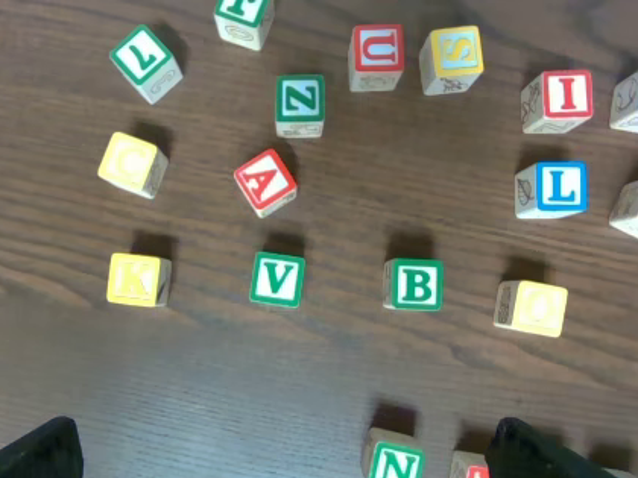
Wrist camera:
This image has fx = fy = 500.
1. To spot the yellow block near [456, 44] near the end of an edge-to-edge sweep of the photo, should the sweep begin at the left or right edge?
Left.
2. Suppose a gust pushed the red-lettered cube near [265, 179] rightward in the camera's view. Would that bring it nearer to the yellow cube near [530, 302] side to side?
Yes.
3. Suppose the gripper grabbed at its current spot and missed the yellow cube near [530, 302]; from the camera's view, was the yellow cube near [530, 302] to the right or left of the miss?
Right.
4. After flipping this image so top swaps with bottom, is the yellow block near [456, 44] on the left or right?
Right.
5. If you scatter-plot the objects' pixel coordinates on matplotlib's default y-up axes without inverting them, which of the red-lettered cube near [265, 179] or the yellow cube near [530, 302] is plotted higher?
The yellow cube.
